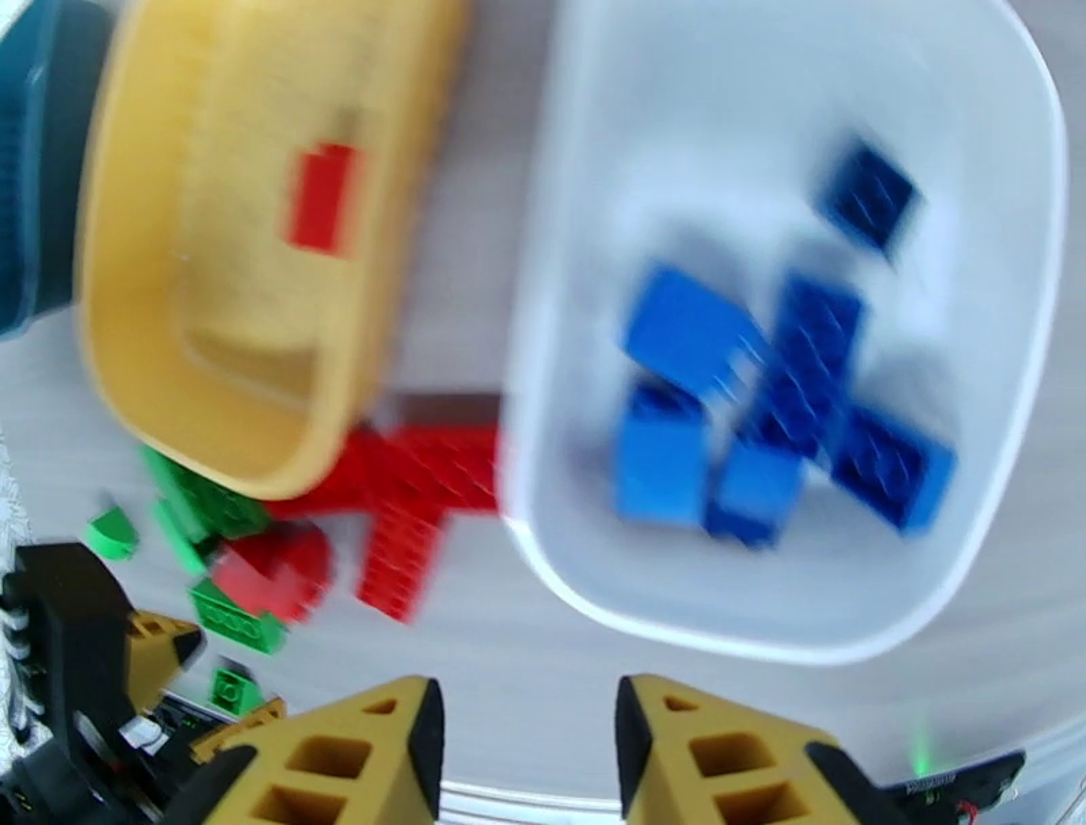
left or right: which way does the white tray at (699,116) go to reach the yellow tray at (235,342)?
left

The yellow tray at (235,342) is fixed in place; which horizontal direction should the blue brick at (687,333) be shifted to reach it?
left

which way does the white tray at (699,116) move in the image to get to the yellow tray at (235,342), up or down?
down

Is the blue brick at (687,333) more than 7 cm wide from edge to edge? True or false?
False

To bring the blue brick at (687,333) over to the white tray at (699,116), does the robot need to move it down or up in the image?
up

